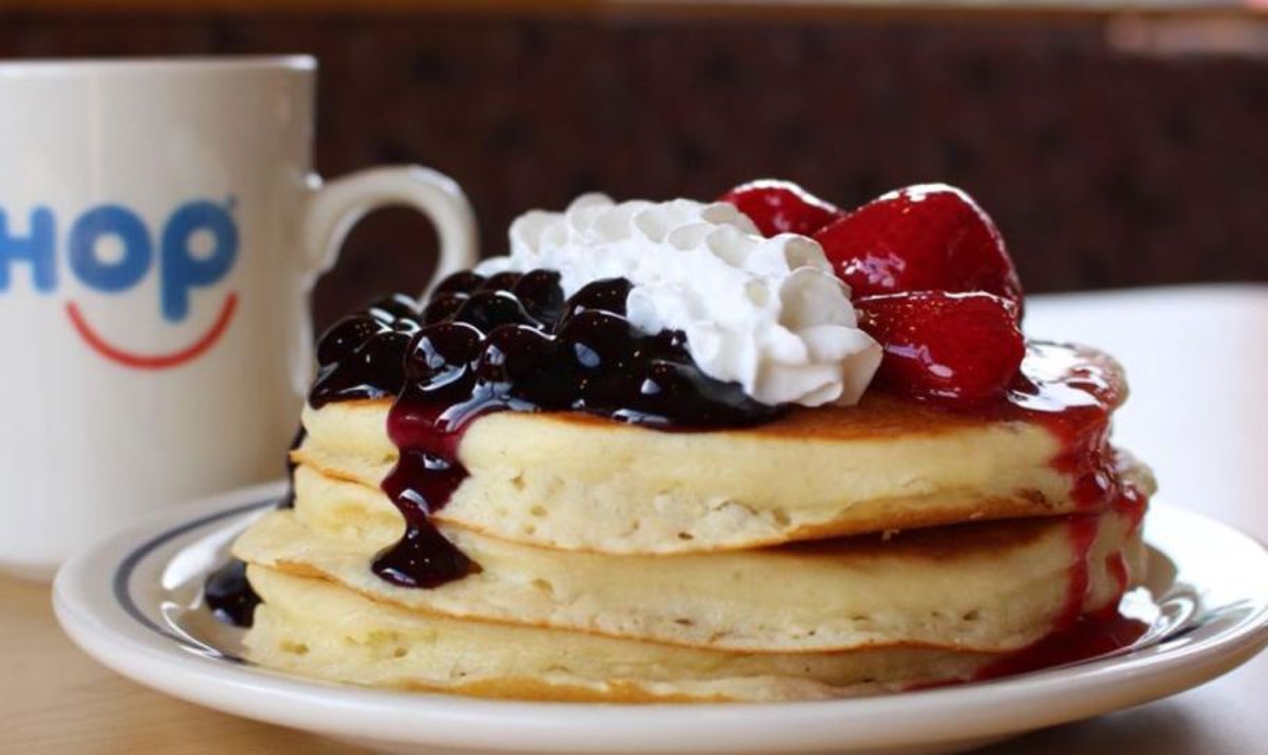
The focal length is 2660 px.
### Give the depth of the whipped cream dollop relative to the camera.
(A) 174 mm
(B) 262 mm
(C) 116 mm
(D) 394 mm
D

### What is the true 3D distance from the strawberry slice at (921, 245) to the whipped cream dollop at (712, 292)?
(A) 396 mm
(B) 199 mm
(C) 99 mm
(D) 50 mm
D

### how far apart the top pancake at (726, 470) and the pancake stack at (700, 467)
4 mm

